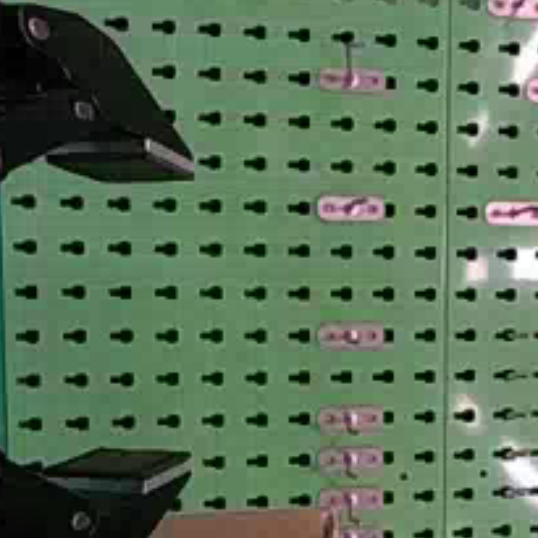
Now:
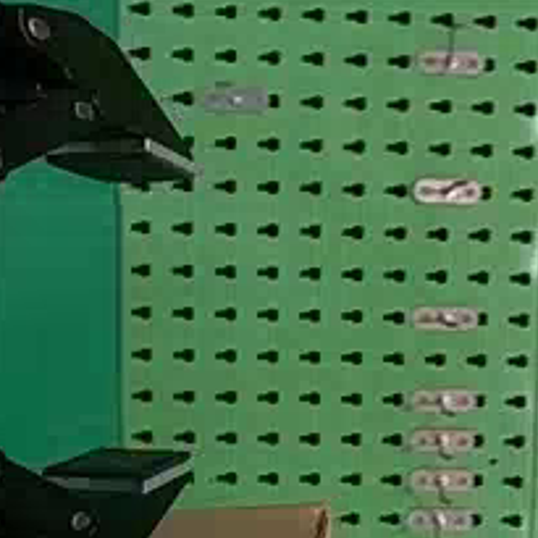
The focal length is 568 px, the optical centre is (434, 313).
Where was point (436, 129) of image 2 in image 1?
[339, 147]
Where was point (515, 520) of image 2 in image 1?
[427, 535]
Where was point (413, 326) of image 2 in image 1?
[319, 344]
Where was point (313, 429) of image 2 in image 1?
[218, 452]
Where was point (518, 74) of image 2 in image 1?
[420, 93]
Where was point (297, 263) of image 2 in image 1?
[197, 282]
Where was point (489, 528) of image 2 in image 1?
out of view
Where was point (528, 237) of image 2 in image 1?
[433, 253]
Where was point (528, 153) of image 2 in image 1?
[431, 170]
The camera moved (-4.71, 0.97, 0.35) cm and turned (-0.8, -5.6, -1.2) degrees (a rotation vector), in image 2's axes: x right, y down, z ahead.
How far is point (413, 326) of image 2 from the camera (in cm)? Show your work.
Same point in image 1: (319, 344)
Lens distortion: small
Corrected for the turn = (319, 344) rotated by (0.8, 5.6, 1.2) degrees = (375, 334)
Disparity in x = 375 − 413 = -38 px
Pixels from centre = 375 − 434 = -59 px
Depth = (focal length × move right − pixels from centre × move ahead) ÷ disparity = (568 × (-4.71) − (-59) × 0.35) ÷ (-38) = (-2675.28 − (-20.65)) ÷ (-38) = -2654.63 ÷ (-38) = 69.9 cm
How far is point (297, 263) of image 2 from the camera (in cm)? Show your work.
Same point in image 1: (197, 282)
Lens distortion: small
Corrected for the turn = (197, 282) rotated by (0.8, 5.6, 1.2) degrees = (260, 271)
Disparity in x = 260 − 297 = -37 px
Pixels from centre = 260 − 434 = -174 px
Depth = (focal length × move right − pixels from centre × move ahead) ÷ disparity = (568 × (-4.71) − (-174) × 0.35) ÷ (-37) = (-2675.28 − (-60.9)) ÷ (-37) = -2614.38 ÷ (-37) = 70.7 cm
